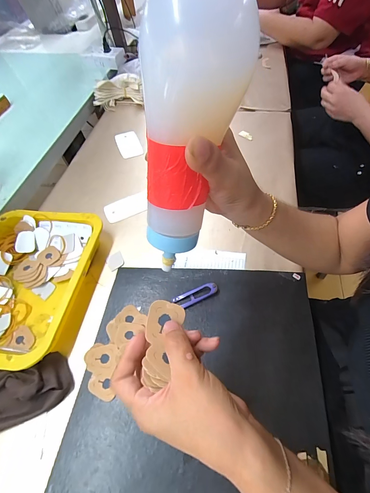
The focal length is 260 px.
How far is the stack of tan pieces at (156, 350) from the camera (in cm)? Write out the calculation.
Edges: (169, 302), (148, 389)
Physical size ~ 7.8 cm
Size in the image = sqrt((169 - 148)**2 + (389 - 302)**2) = 89 px
Depth = focal length * physical size / size in the image = 260 * 7.8 / 89 = 22.8 cm
